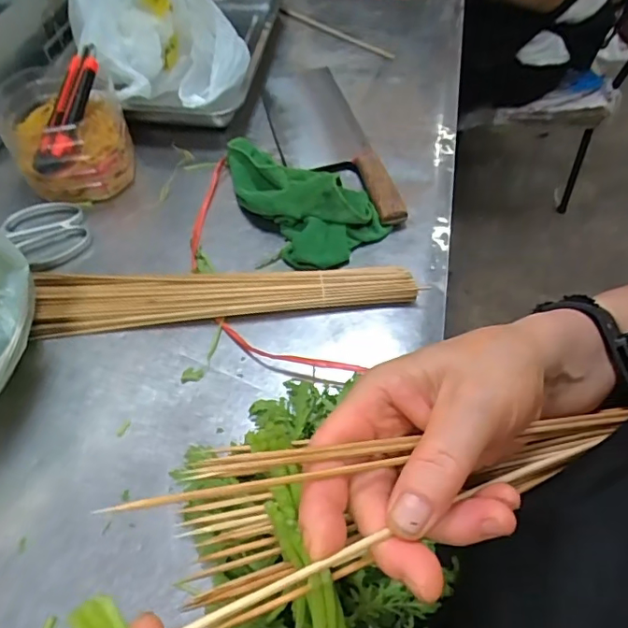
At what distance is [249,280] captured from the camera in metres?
0.53

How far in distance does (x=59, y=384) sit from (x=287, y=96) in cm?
49.6

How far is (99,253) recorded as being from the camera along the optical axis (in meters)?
0.64

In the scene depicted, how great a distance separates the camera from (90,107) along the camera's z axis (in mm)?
660

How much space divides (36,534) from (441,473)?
37.5 cm

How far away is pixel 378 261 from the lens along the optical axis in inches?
22.35

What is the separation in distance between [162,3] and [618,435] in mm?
850

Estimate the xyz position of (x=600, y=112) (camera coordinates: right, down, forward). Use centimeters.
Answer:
(62.2, -43.7, 115.0)

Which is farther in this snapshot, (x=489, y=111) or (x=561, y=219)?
(x=561, y=219)

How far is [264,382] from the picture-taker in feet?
1.60

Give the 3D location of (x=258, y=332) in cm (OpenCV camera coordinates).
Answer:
(-5.5, 1.8, 52.7)

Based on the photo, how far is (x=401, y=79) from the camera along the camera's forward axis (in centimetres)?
80.0

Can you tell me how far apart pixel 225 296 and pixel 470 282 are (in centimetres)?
90.9

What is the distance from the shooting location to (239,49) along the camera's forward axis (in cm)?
76.3

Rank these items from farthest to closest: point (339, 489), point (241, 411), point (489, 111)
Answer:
point (489, 111)
point (241, 411)
point (339, 489)

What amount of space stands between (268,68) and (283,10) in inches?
7.62

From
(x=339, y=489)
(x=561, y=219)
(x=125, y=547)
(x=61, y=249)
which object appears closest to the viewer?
(x=339, y=489)

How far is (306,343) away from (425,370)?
0.31 m

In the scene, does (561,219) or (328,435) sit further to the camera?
(561,219)

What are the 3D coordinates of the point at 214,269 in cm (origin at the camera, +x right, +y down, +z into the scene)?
(-11.0, -4.9, 58.5)

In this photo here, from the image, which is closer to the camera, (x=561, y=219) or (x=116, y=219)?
(x=116, y=219)

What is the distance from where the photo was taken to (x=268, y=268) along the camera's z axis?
575 millimetres

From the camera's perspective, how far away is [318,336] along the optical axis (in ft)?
1.72
